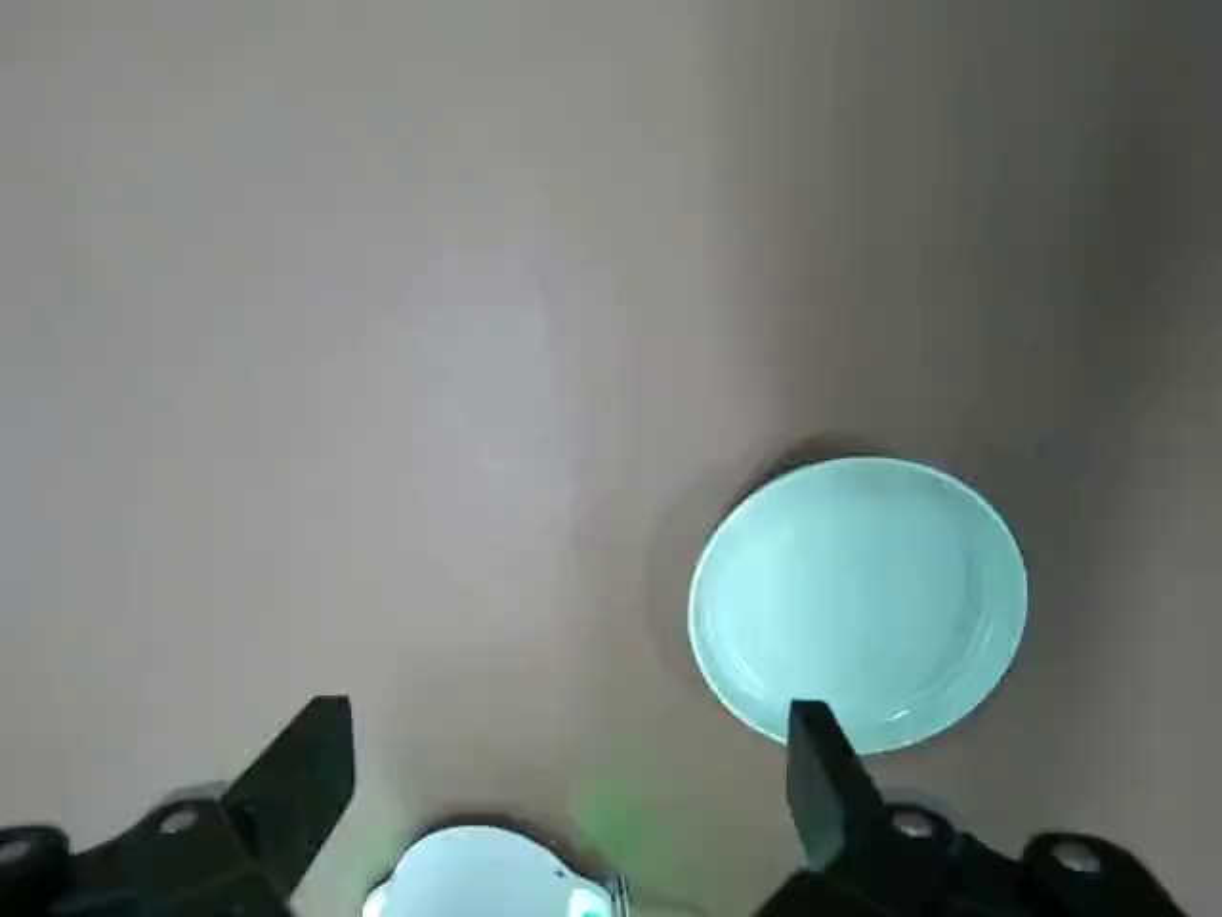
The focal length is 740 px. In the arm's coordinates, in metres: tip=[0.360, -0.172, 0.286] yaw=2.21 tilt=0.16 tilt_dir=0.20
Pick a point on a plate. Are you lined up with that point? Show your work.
Plate: at (860, 587)
Where the gripper would land: (641, 422)
Error right in the image ≈ 0.133 m
Error up in the image ≈ -0.100 m
Image right, in the arm's axes = (cos(yaw), sin(yaw)) = (cos(2.21), sin(2.21)) = (-0.597, 0.803)
Image up, in the arm's axes = (-sin(yaw), cos(yaw)) = (-0.803, -0.597)
Move = error right × image right + error up × image up = 0.133 × (-0.597, 0.803) + (-0.100) × (-0.803, -0.597) = (0.001, 0.166) m
Goal = tip + move = (0.360, -0.172) + (0.001, 0.166) = (0.361, -0.006) m
Distance to move = √(0.001² + 0.166²) = 0.166 m
Lined up (within 0.02 m)? 0.166 ≥ 0.02, so no
